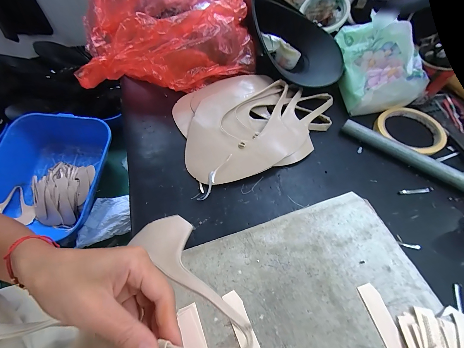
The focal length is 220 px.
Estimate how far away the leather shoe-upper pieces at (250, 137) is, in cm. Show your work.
Opposite edges: (185, 141), (332, 104)
Real size ≈ 25.7 cm
Size in the image = √((332 − 185)² + (141 − 104)²) = 152 px
Depth = focal length × real size ÷ size in the image = 220 × 25.7 ÷ 152 = 37.2 cm
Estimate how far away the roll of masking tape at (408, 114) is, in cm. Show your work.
Opposite edges: (379, 114), (445, 145)
Real size ≈ 11.6 cm
Size in the image = √((445 − 379)² + (145 − 114)²) = 73 px
Depth = focal length × real size ÷ size in the image = 220 × 11.6 ÷ 73 = 35.0 cm
